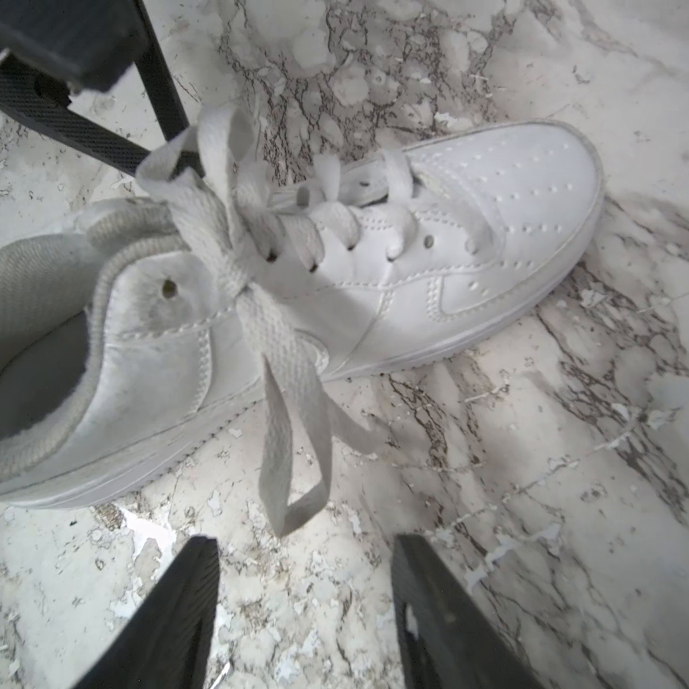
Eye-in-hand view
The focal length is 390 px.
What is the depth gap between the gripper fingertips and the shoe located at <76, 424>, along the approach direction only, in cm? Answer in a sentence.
Measured along the approach axis, the fingertips are short of the shoe located at <76, 424> by 1.8 centimetres.
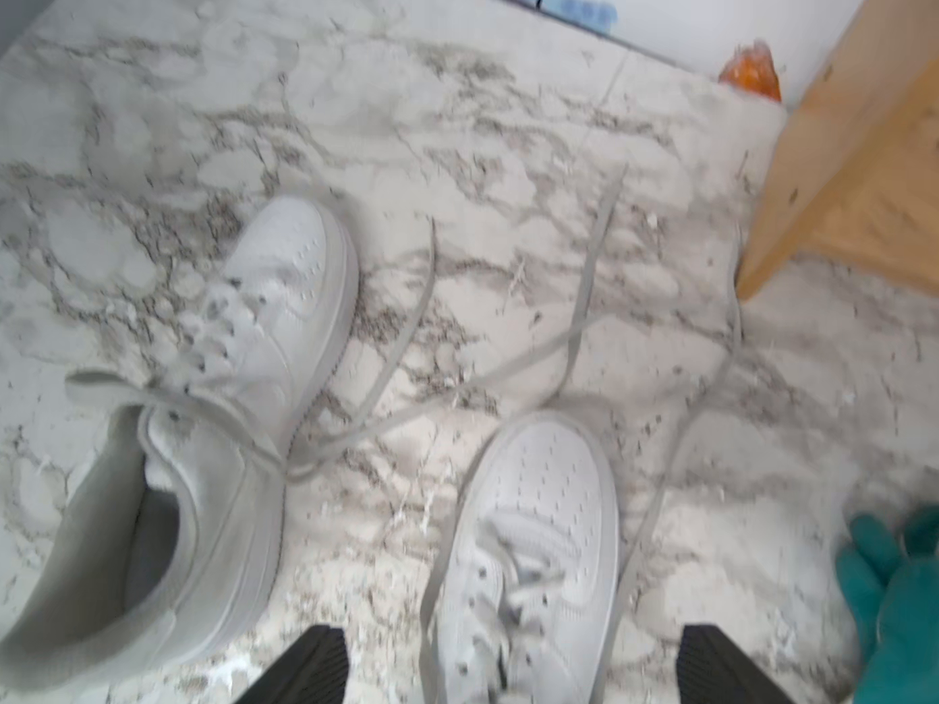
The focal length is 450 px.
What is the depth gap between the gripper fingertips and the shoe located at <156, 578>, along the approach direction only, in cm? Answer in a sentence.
Measured along the approach axis, the fingertips are short of the shoe located at <156, 578> by 9.6 centimetres.
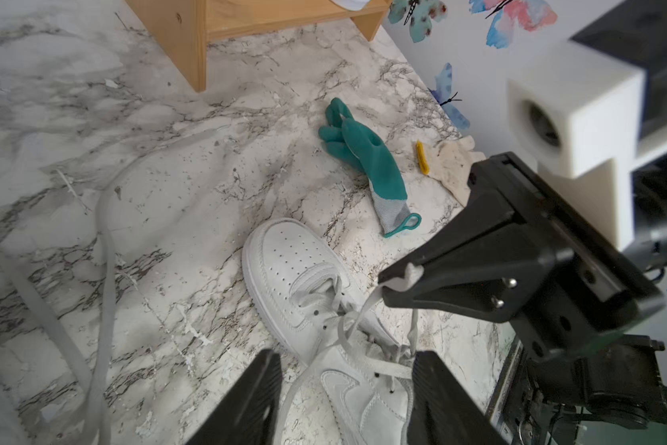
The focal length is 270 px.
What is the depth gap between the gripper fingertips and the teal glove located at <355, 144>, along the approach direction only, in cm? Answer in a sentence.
Measured along the approach axis, the fingertips are short of the teal glove located at <355, 144> by 30.7 centimetres.
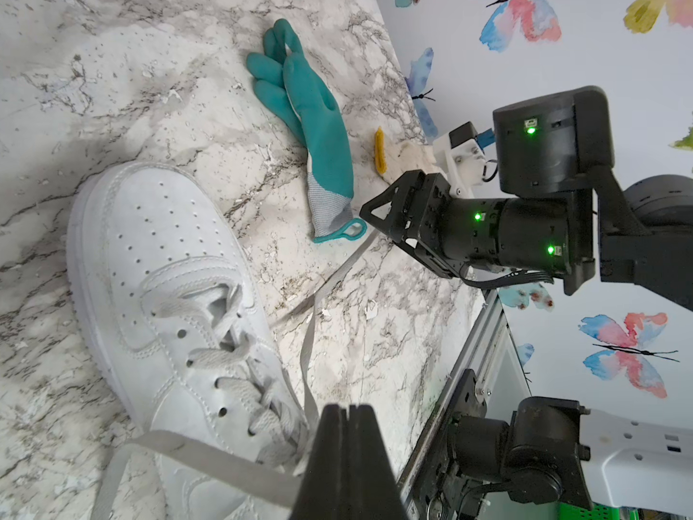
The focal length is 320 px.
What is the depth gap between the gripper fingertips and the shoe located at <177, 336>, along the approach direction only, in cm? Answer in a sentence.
Measured along the approach axis, the fingertips are short of the shoe located at <177, 336> by 5.2 centimetres.
